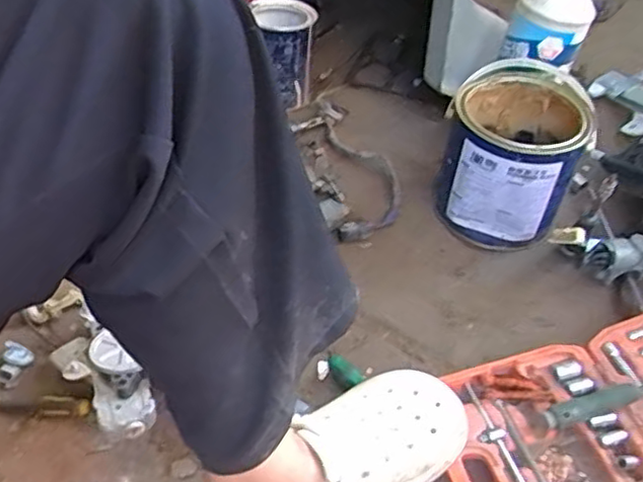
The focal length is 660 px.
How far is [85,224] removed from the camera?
0.949 ft

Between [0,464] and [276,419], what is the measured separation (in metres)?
0.33

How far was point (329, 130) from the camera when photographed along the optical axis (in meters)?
0.95

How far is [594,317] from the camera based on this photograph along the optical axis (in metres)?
0.72

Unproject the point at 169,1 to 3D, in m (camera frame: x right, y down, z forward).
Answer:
(-0.062, -0.098, 0.273)

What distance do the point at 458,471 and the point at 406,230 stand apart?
333mm

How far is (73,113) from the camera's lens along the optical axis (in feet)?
0.88

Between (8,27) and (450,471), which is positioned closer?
(8,27)

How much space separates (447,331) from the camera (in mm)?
736

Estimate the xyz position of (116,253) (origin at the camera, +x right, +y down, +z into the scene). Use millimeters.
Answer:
(-94, 6, 302)

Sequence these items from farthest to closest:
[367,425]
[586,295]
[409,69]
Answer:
[409,69]
[586,295]
[367,425]

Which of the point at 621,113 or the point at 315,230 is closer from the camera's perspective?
the point at 315,230

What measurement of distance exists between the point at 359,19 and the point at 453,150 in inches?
21.69

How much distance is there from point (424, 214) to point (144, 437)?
0.43 m

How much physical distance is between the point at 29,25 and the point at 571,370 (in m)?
0.58

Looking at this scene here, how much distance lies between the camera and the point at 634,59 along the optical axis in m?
1.14

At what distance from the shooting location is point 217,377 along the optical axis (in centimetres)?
40.0

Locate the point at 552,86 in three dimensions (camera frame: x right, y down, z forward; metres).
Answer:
(0.273, -0.183, 0.785)

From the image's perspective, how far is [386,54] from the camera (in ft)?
3.77

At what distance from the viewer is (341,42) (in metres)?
1.21

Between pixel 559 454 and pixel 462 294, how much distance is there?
21.7 cm

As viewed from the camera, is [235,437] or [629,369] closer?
[235,437]

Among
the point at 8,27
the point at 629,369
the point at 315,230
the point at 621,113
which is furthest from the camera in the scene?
the point at 621,113
